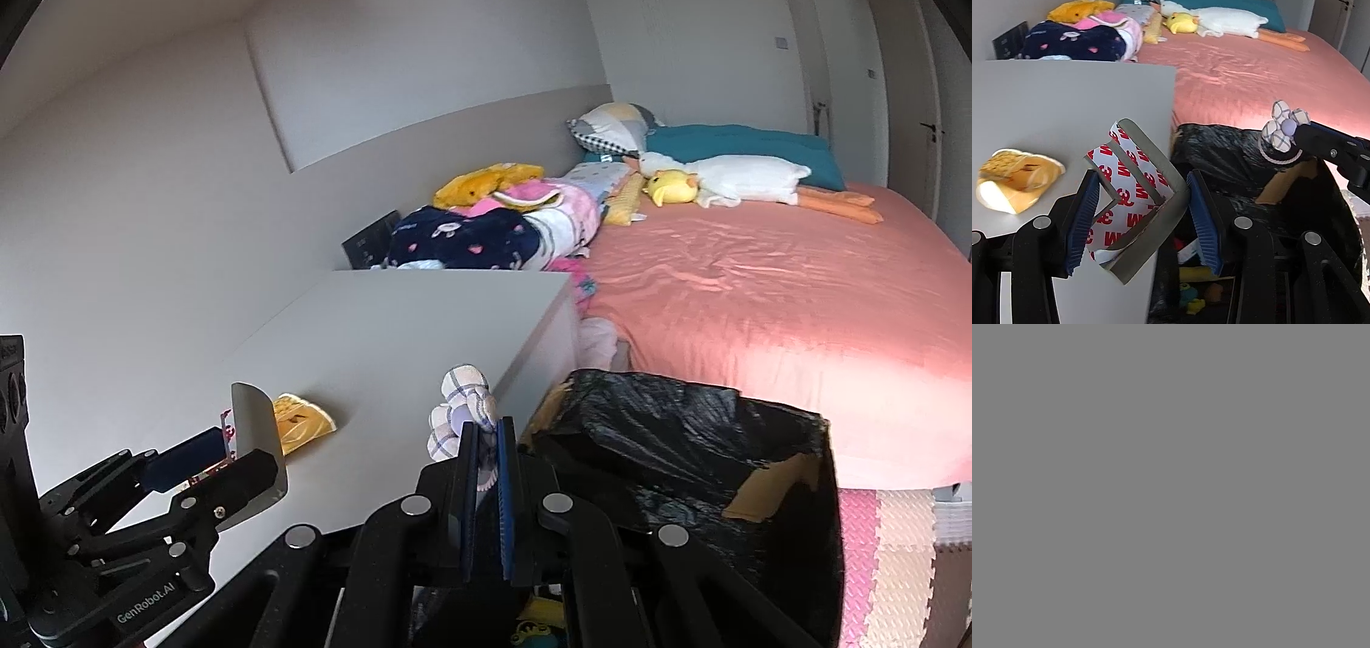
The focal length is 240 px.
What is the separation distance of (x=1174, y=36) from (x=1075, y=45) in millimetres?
947

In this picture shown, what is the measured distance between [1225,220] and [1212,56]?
1234 millimetres

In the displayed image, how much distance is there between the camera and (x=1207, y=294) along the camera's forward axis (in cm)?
42.8

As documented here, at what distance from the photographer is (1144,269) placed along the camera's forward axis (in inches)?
7.93

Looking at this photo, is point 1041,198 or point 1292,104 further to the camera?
point 1292,104

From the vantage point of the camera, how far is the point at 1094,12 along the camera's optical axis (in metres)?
0.690

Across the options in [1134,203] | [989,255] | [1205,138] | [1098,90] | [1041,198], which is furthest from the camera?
[1205,138]

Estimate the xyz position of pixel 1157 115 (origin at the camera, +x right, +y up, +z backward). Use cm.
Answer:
(-1.9, 6.6, -34.3)

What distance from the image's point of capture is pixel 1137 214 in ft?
0.384

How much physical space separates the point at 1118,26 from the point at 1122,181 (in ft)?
2.795

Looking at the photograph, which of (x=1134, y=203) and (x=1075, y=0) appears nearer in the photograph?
(x=1134, y=203)

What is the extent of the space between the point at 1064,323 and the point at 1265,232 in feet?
0.596

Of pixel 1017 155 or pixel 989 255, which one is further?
pixel 1017 155

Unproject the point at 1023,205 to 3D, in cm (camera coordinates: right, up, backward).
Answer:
(-13.6, -4.6, -19.3)

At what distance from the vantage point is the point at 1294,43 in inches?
54.04

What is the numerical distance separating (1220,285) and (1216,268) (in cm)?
44.1

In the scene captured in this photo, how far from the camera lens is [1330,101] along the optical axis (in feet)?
3.253

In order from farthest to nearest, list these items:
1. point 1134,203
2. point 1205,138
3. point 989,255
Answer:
point 1205,138, point 1134,203, point 989,255

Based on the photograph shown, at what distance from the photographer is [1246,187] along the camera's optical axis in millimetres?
568

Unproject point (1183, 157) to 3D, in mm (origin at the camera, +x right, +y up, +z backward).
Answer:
(25, 10, -475)

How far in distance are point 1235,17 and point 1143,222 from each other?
1.655m

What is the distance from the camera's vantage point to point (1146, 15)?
1.310 metres

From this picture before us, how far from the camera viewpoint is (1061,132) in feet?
0.987
